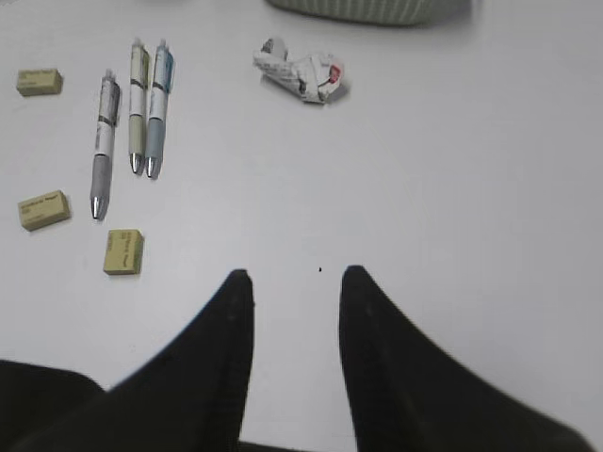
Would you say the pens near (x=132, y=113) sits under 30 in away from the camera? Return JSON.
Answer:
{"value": true}
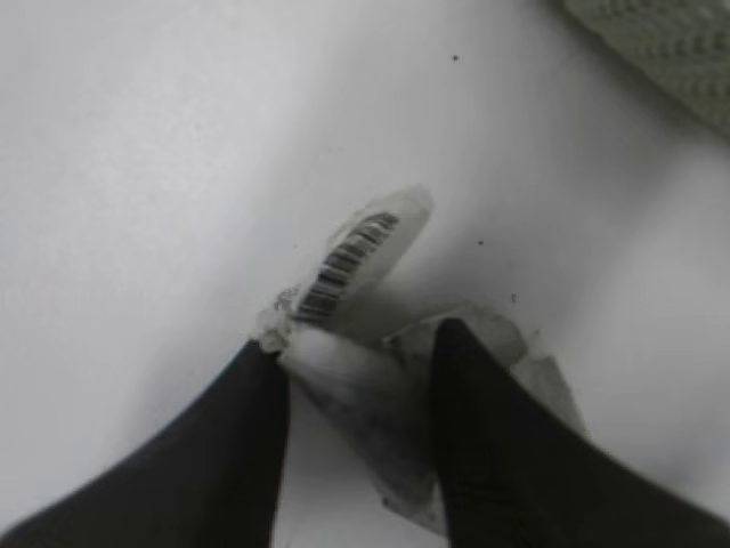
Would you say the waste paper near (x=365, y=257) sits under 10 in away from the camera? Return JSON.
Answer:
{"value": true}
